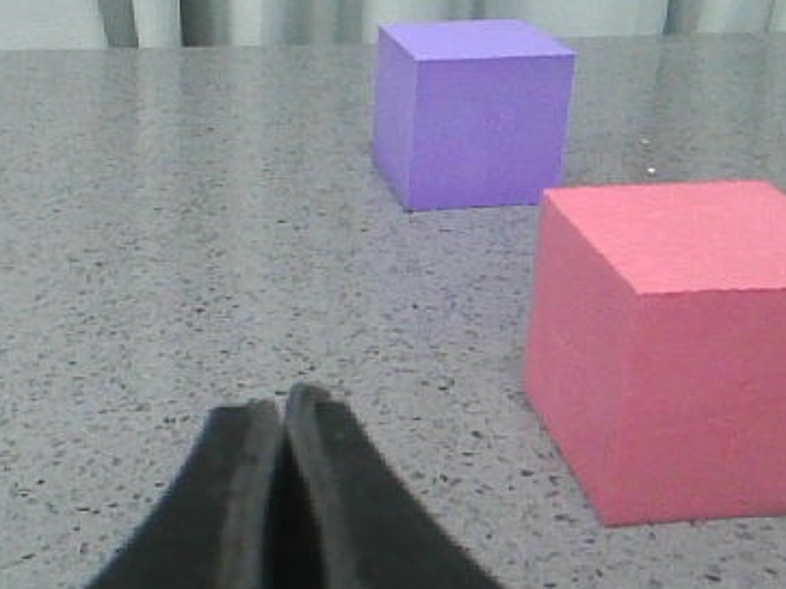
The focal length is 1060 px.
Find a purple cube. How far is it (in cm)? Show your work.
Pixel: (470, 122)
Edges: (375, 114), (566, 114)
Size in pixels = 566 - 375 = 191 px
Physical size ≈ 7.8 cm
Distance = focal length × physical size / size in pixels = 1060 × 7.8 / 191 = 43.3 cm
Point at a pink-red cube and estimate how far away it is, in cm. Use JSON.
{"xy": [711, 345], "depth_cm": 22.3}
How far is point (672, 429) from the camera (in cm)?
23.1
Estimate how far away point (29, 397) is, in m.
0.286
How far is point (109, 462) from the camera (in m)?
0.260
